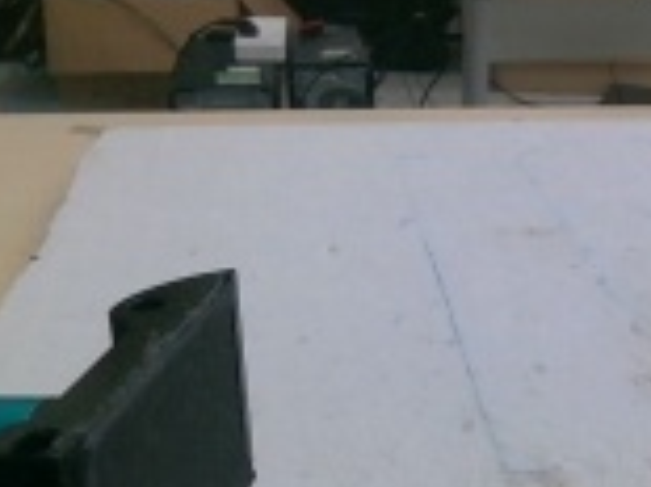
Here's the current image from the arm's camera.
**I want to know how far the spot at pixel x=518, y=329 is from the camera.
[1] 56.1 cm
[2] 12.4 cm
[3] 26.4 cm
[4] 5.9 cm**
[3] 26.4 cm

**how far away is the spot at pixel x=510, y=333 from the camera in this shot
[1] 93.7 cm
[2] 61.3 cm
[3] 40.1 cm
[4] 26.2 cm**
[4] 26.2 cm

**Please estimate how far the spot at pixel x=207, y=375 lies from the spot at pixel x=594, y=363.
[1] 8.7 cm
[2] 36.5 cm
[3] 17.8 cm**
[3] 17.8 cm

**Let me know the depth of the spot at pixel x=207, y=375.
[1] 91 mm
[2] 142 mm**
[1] 91 mm

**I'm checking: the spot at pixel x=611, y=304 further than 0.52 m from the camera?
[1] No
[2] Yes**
[1] No

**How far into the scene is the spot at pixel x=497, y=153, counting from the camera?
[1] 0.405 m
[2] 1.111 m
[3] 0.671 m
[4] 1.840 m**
[1] 0.405 m

